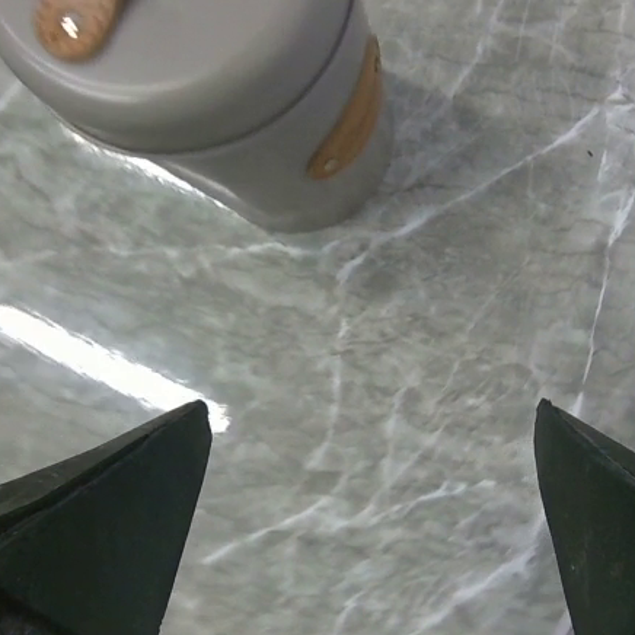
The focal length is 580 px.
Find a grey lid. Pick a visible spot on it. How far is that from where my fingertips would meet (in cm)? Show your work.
Where the fingertips would meet: pixel (367, 417), depth ≈ 14.9 cm
Grey lid: pixel (191, 73), depth ≈ 15.0 cm
Forward = object depth − fingertip depth = 15.0 − 14.9 = 0.1 cm
Right of the fingertips ≈ -4.6 cm
Down from the fingertips ≈ -9.0 cm
Distance = √(forward² + right² + down²) = √(0.1² + (-4.6)² + (-9.0)²) = 10.1 cm
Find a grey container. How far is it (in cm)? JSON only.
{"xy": [252, 98], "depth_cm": 15.7}
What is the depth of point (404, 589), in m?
0.312
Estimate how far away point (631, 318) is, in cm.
29.7
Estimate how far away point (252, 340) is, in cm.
31.7
